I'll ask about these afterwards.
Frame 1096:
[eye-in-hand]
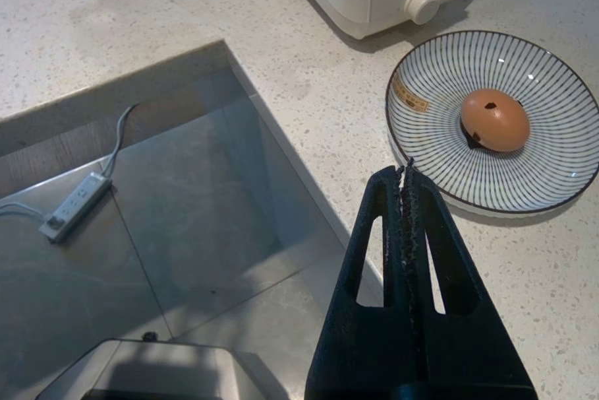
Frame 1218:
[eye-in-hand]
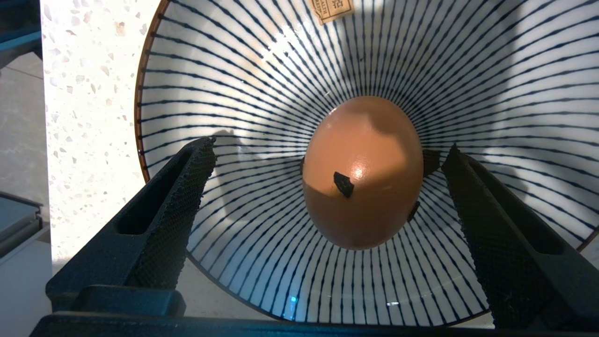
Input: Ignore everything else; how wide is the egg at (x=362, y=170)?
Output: Around 1.6 inches, I'd say.
